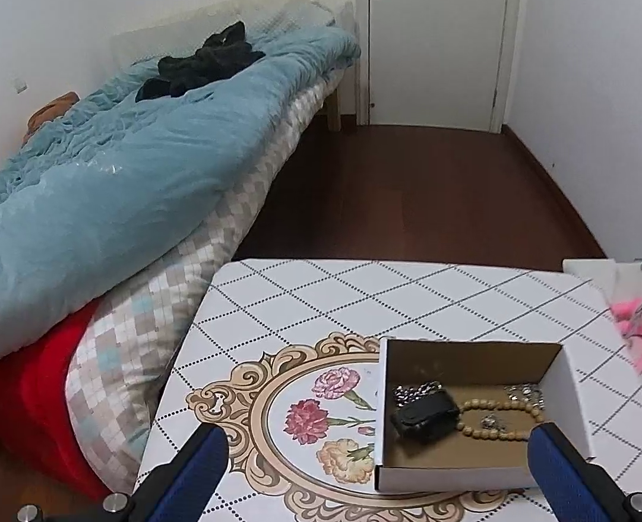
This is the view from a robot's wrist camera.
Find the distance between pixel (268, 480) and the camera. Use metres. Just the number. 0.283
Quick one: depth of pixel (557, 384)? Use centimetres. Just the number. 27.8
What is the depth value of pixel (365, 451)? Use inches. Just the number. 11.7
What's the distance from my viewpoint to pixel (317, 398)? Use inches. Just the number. 13.6
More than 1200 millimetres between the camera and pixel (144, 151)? No.
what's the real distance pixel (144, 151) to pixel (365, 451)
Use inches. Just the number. 20.4
